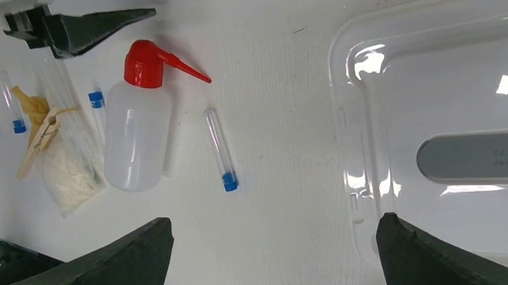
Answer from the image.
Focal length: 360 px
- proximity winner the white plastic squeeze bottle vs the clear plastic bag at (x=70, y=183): the white plastic squeeze bottle
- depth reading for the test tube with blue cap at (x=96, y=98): 403 millimeters
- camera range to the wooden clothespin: 457 millimeters
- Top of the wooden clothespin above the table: 31 millimeters
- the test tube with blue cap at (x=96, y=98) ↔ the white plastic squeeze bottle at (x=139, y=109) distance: 116 millimeters
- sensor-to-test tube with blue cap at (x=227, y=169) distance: 366 millimeters
